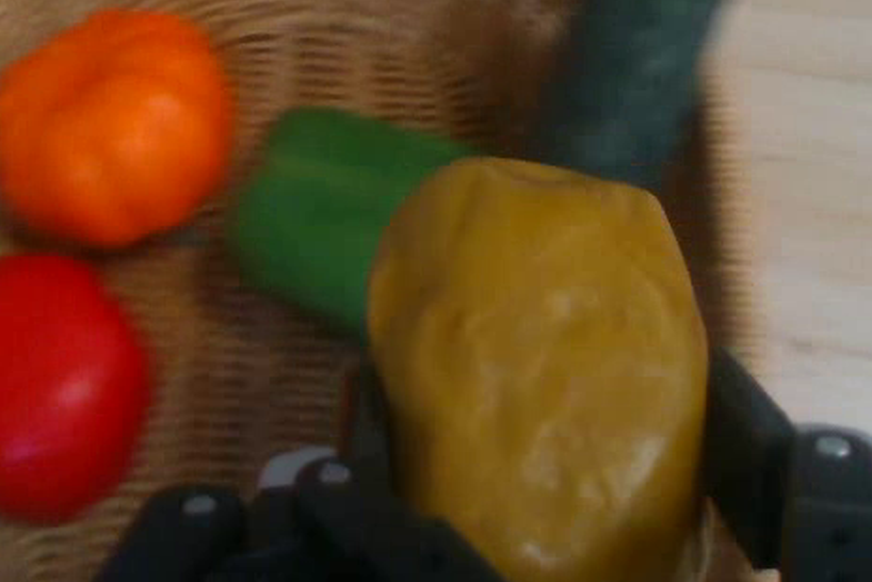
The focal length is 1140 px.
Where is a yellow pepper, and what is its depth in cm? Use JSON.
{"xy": [541, 368], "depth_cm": 15.4}
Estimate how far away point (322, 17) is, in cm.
40.8
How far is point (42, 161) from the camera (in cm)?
33.7
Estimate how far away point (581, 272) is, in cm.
16.2
